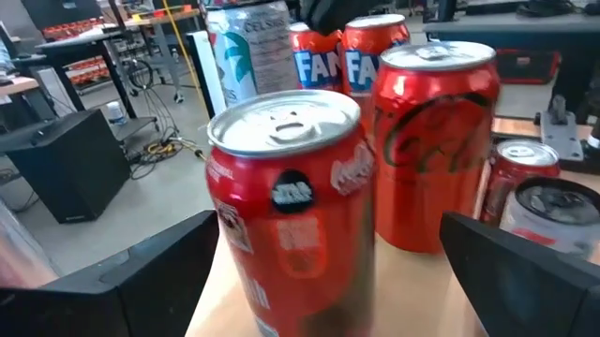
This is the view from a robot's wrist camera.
Prompt: Reading this photo left to right like a line of text, which comes first, the taller red can at <433, 140> or the red Coca-Cola can at <292, 202>?
Response: the red Coca-Cola can

Prompt: Does moving the taller red can at <433, 140> to the image centre require increasing its x-coordinate?
Response: no

Prompt: If the camera's far clipping plane were pulled steadily inward, which of the red Coca-Cola can at <292, 202> or the taller red can at <433, 140> would get clipped first?
Response: the taller red can

Prompt: Would an on-camera flash light the taller red can at <433, 140> less strongly than the red Coca-Cola can at <292, 202>?
Response: yes

